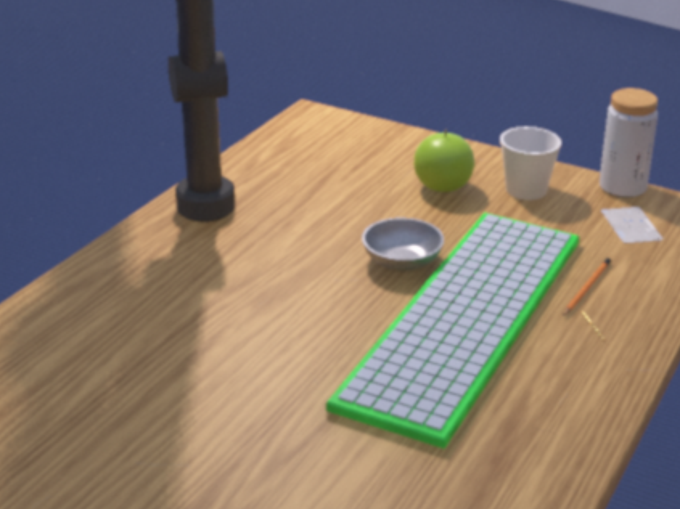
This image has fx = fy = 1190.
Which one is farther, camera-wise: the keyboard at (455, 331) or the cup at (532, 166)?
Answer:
the cup
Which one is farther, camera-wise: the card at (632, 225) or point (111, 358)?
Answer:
the card at (632, 225)
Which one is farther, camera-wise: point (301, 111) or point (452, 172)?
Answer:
point (301, 111)
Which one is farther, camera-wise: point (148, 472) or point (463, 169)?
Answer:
point (463, 169)
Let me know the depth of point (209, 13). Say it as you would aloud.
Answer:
one hundred thirty-nine centimetres
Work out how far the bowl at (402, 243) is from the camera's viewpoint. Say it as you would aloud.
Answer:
one hundred forty-seven centimetres
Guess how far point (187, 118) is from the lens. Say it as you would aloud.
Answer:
one hundred forty-seven centimetres
